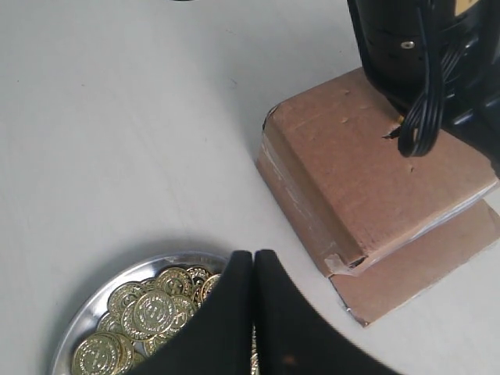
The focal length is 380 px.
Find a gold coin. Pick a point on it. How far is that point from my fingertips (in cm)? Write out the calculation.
Where the fingertips would meet: pixel (253, 280), depth: about 12.0 cm
Gold coin: pixel (174, 280), depth: about 33.8 cm
Forward = object depth - fingertip depth = 33.8 - 12.0 = 21.8 cm
Right of the fingertips: about -6.6 cm
Down from the fingertips: about 6.1 cm
Distance = sqrt(forward^2 + right^2 + down^2) = sqrt(21.8^2 + (-6.6)^2 + 6.1^2) = 23.6 cm
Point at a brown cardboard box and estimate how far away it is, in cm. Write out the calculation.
Position in the image: (356, 201)
Edges: (324, 83), (416, 237)
Apparent size = sqrt((416 - 324)^2 + (237 - 83)^2) = 179 px
Real size: about 14.0 cm
Depth = focal length * real size / apparent size = 380 * 14.0 / 179 = 29.7 cm
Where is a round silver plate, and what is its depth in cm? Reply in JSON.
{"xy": [83, 323], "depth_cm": 31.8}
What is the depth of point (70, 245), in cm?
34.8
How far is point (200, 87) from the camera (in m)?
0.432
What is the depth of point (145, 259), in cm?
34.1
